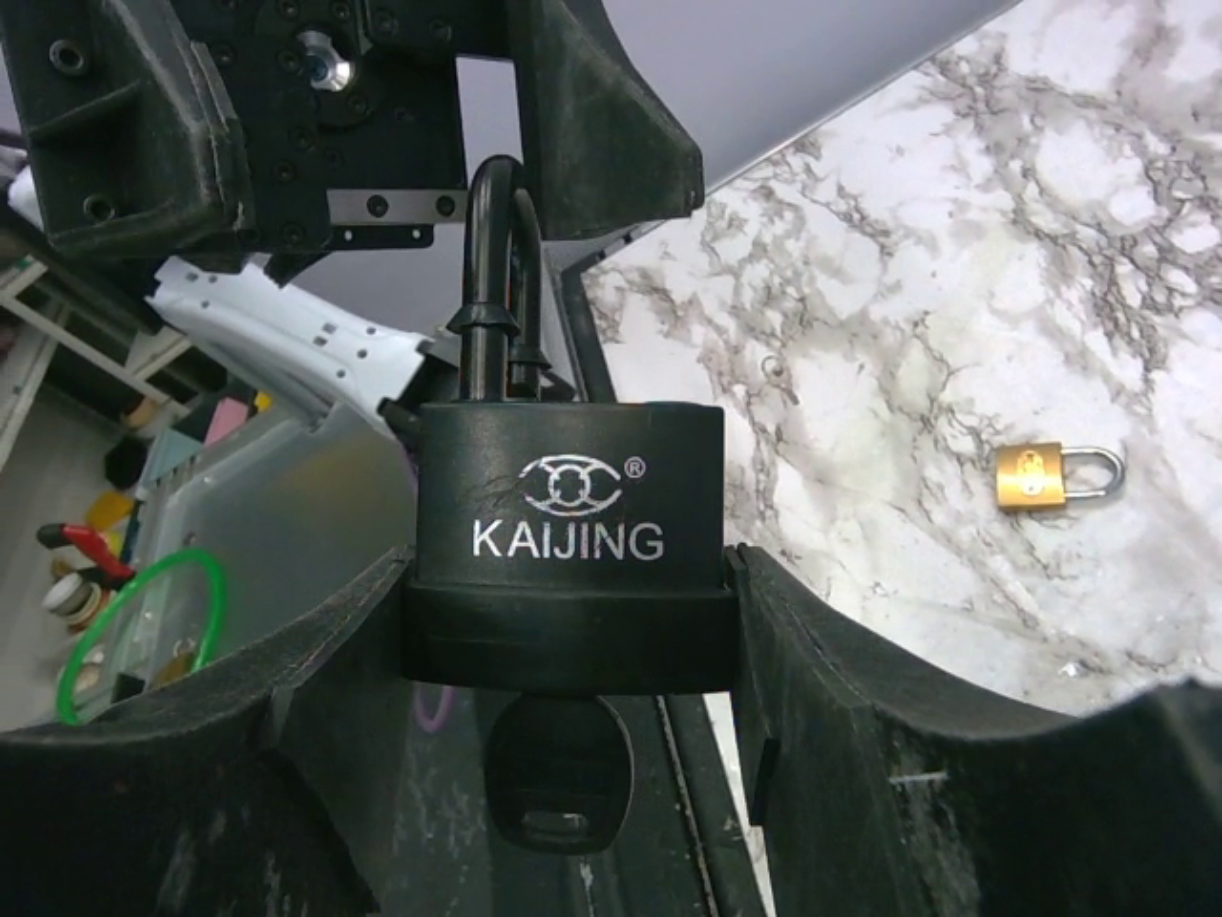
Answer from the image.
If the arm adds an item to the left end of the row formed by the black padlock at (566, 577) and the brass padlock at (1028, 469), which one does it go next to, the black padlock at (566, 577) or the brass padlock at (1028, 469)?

the black padlock

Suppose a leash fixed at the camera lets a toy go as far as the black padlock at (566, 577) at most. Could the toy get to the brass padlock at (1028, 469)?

no

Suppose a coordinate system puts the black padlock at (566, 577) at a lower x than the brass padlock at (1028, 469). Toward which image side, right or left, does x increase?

right

